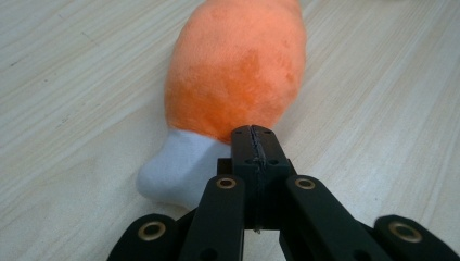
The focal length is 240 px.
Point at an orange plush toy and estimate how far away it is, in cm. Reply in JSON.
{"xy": [237, 67], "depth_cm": 11.1}
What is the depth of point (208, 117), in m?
0.109
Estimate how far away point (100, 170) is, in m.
0.136
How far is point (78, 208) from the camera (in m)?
0.127
